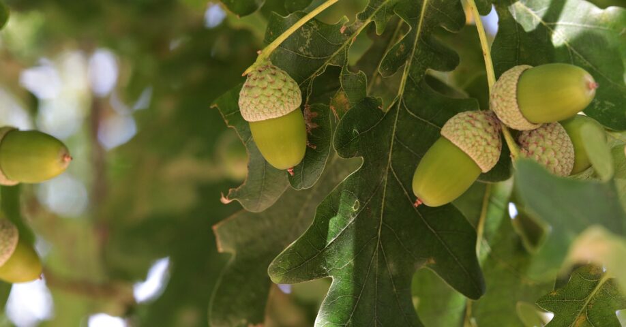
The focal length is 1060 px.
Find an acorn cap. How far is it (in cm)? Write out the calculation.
Position in the image: (510, 100)
Edges: (506, 71), (514, 129)
Size in pixels = √((514 − 506)² + (129 − 71)²) = 59 px
Physical size ≈ 1.5 cm
Depth = focal length × physical size / size in pixels = 1060 × 1.5 / 59 = 26.9 cm
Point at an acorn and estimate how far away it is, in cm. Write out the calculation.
Position in the image: (274, 115)
Edges: (260, 66), (290, 171)
Size in pixels = √((290 − 260)² + (171 − 66)²) = 109 px
Physical size ≈ 2.8 cm
Depth = focal length × physical size / size in pixels = 1060 × 2.8 / 109 = 27.2 cm
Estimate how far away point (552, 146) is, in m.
0.26
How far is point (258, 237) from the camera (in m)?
0.33
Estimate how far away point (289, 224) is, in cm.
33.0
